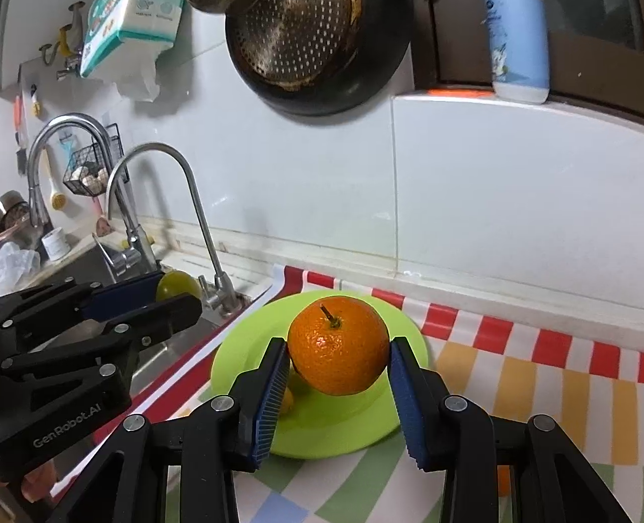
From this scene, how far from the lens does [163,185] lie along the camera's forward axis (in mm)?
567

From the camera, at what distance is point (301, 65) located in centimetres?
25.3

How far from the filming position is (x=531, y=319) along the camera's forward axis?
278 mm

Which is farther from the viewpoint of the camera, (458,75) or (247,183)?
(247,183)

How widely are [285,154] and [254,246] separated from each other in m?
0.167

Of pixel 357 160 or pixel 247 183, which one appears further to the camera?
pixel 247 183

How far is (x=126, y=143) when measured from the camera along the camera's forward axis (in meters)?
0.585

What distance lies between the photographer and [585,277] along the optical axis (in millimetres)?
235

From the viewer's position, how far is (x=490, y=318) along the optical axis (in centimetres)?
30.4

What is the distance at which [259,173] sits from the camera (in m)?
0.409

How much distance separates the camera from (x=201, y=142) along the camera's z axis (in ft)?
1.451

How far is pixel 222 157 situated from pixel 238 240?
139 millimetres

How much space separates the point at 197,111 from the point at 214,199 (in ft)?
0.501

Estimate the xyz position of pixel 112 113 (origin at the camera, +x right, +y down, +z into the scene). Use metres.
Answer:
(-0.522, -0.364, 0.566)

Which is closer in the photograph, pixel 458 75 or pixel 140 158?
pixel 458 75

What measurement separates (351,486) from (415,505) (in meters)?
0.053

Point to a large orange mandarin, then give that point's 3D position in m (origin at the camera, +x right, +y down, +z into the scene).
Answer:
(339, 351), at (0.006, 0.032, 0.105)

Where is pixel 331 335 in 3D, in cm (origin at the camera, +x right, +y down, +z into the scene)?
(0.3, 2.6, 10.8)
